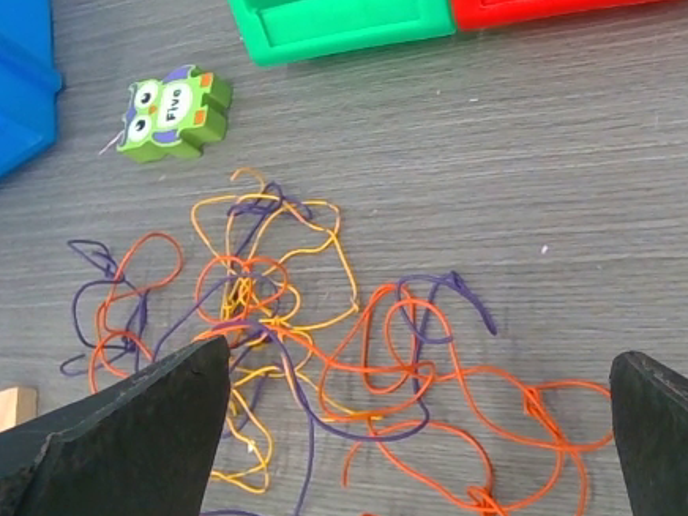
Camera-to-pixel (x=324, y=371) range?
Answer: It's about 0.336 metres away.
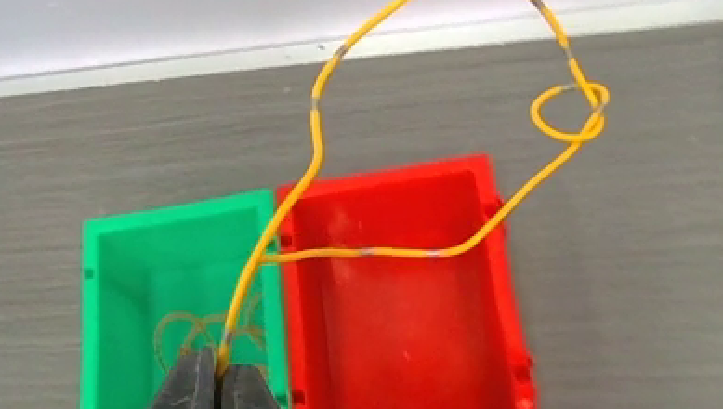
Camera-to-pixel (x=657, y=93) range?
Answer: It's about 0.548 metres away.
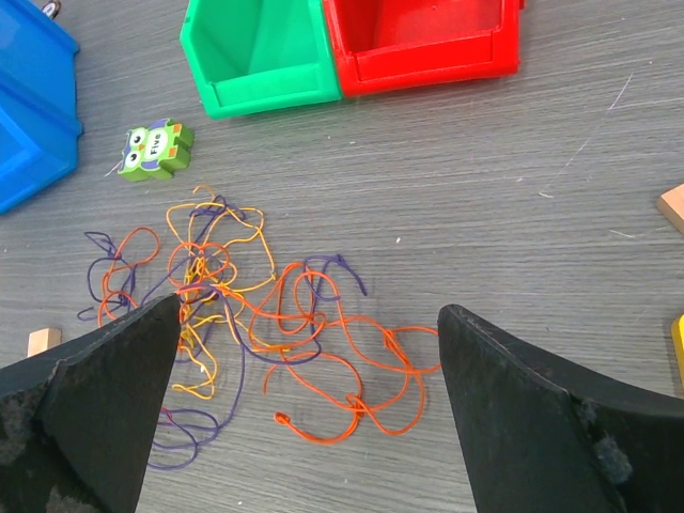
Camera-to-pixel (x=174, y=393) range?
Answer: It's about 0.345 metres away.
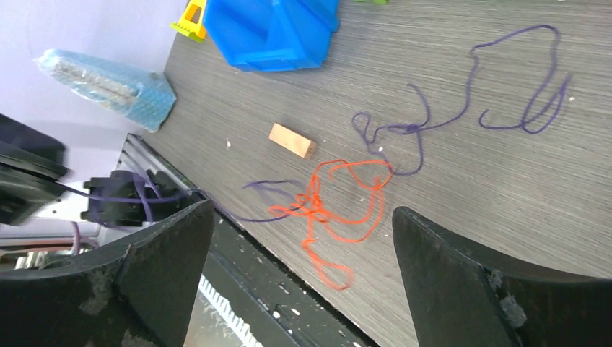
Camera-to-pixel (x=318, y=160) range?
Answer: It's about 0.412 metres away.
